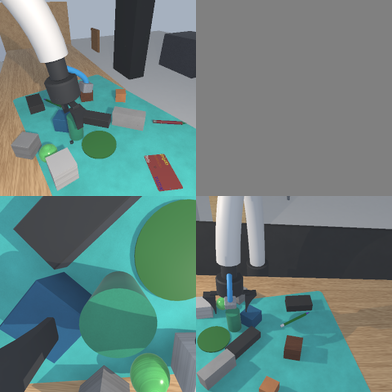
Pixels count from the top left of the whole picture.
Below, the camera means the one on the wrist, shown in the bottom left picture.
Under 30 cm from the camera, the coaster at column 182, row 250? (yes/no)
yes
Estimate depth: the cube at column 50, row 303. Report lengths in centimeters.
10.0 cm or so.
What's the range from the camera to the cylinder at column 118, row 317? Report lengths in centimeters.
Roughly 6.8 cm from the viewpoint.
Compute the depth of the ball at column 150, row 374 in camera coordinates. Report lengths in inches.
About 4.7 in.
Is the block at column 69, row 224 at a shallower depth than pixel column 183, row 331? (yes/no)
yes
